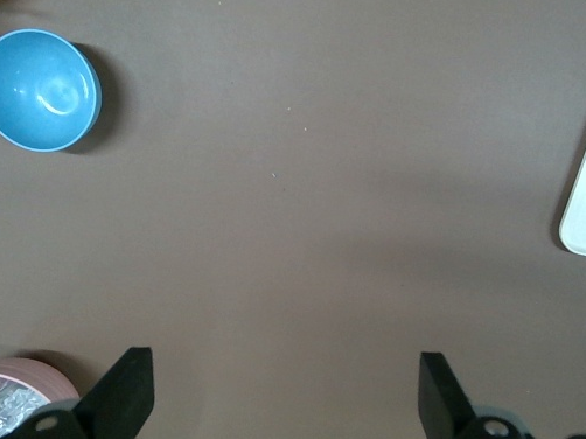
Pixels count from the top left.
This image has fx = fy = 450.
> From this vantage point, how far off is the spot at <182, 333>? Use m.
0.635 metres
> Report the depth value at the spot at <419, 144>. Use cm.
56.5 centimetres
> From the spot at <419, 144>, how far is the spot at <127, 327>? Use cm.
46.4 centimetres
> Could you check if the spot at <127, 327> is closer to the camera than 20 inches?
No
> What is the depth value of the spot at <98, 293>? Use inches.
24.7 inches
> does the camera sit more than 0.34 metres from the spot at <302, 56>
Yes
